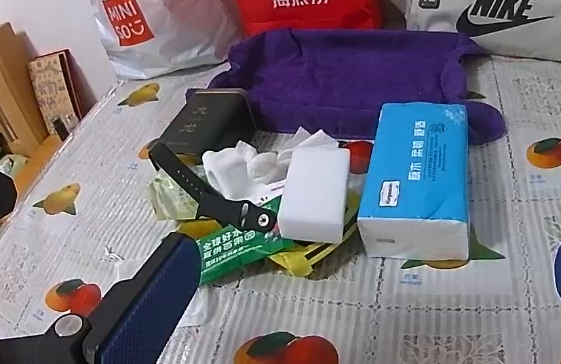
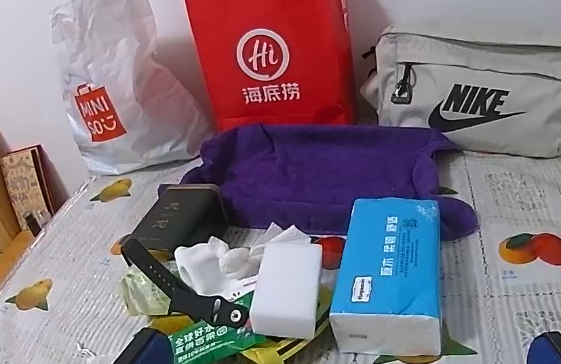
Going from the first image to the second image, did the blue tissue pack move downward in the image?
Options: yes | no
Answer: yes
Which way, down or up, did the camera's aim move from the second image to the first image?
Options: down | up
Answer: down
